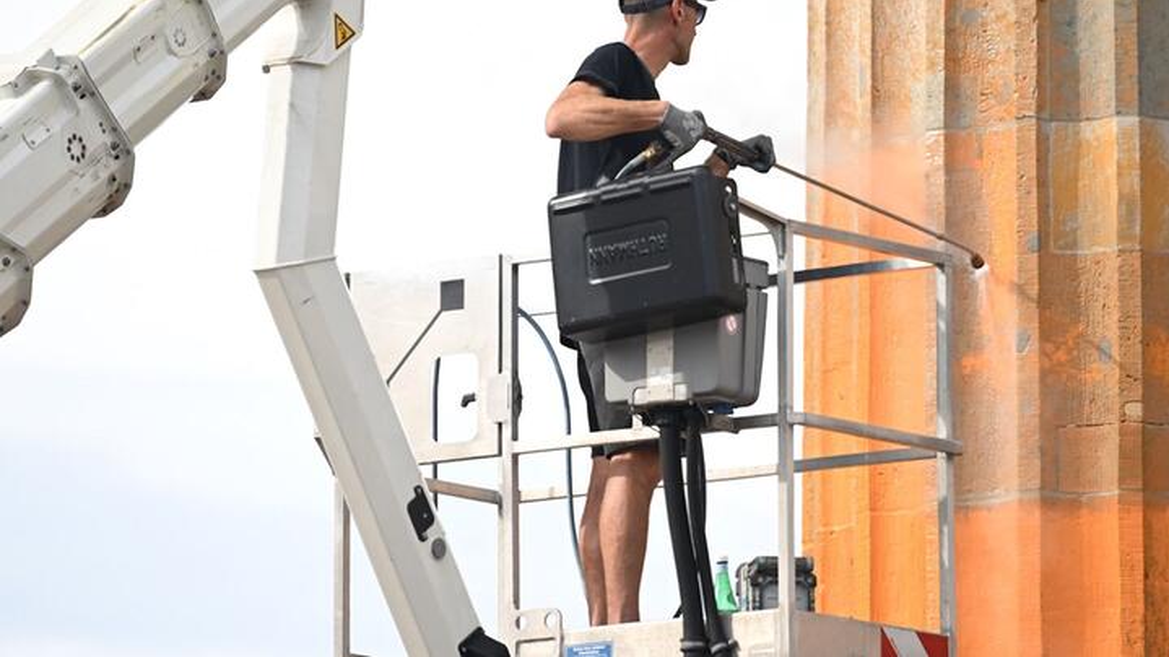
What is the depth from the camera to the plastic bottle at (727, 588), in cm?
1996.9
